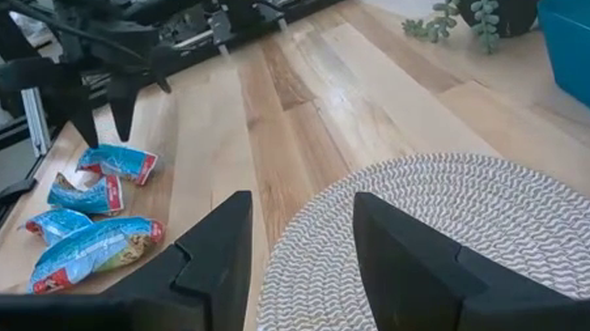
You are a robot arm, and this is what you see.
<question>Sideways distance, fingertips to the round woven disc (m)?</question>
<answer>Right: 0.126 meters</answer>
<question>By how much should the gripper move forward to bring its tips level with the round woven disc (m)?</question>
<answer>0.124 meters</answer>
